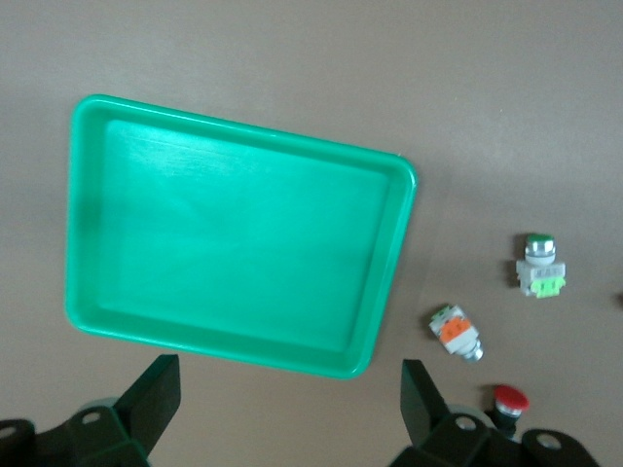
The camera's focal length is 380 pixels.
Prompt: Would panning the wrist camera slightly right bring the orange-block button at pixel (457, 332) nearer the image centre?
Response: yes

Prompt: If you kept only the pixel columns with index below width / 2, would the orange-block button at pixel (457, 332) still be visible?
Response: no

